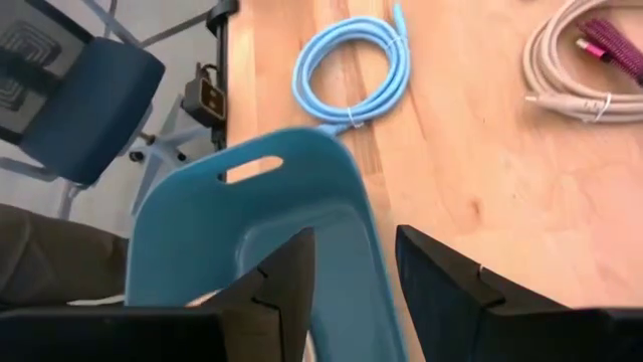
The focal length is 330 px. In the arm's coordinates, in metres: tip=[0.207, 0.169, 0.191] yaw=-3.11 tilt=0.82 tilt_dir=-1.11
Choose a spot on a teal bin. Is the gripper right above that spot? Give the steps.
Teal bin: at (251, 215)
Spot straight below the gripper: (429, 279)
Offset right in the picture ≈ -0.166 m
Offset up in the picture ≈ 0.067 m
Picture right, in the arm's axes = (cos(yaw), sin(yaw)) = (cos(-3.11), sin(-3.11)) = (-1.000, -0.032)
Picture up, in the arm's axes = (-sin(yaw), cos(yaw)) = (0.032, -1.000)
Move = offset right * picture right + offset up * picture up = -0.166 * (-1.000, -0.032) + 0.067 * (0.032, -1.000) = (0.168, -0.062) m
Goal = tip + move = (0.207, 0.169) + (0.168, -0.062) = (0.375, 0.107) m
Distance to move = sqrt(0.168^2 + (-0.062)^2) = 0.179 m
Lined up (within 0.02 m)? 0.179 >= 0.02, so no
